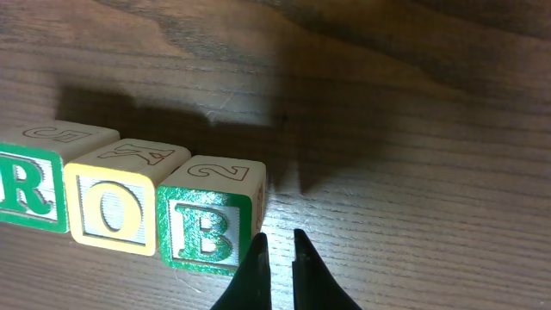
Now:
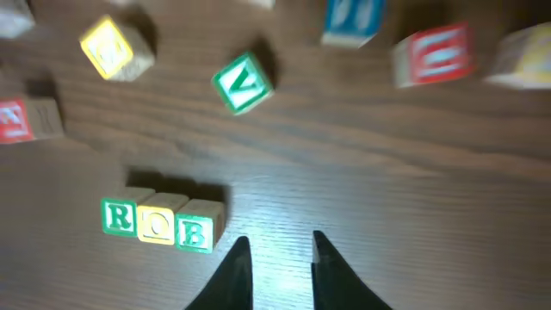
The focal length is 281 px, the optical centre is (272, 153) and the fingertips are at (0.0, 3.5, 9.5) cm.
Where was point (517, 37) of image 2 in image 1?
out of view
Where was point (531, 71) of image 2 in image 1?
out of view
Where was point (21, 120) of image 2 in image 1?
out of view
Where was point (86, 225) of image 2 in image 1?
out of view
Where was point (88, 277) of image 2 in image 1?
out of view
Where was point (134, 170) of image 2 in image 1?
[73, 87]
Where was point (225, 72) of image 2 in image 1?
out of view
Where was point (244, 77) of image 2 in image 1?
out of view
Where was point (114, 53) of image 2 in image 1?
out of view
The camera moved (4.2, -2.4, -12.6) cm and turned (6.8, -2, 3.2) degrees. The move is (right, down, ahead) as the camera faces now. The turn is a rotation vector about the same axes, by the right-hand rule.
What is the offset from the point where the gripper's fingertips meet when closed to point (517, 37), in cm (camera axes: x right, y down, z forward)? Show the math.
Match in image 1: out of view, so can't triangulate
Depth ~ 17.3 cm
Right of the camera ~ 15.3 cm
Down from the camera ~ -7.3 cm
Offset = (right, down, depth) - fingertips = (15.3, -7.3, 17.3) - (0.0, 3.5, 9.5) = (15.3, -10.8, 7.8) cm
Is that point where the fingertips would close? no
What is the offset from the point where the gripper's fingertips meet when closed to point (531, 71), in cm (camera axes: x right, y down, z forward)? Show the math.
Match in image 1: out of view, so can't triangulate
Depth ~ 16.1 cm
Right of the camera ~ 15.0 cm
Down from the camera ~ -4.8 cm
Offset = (right, down, depth) - fingertips = (15.0, -4.8, 16.1) - (0.0, 3.5, 9.5) = (15.0, -8.3, 6.6) cm
Is that point where the fingertips would close? no
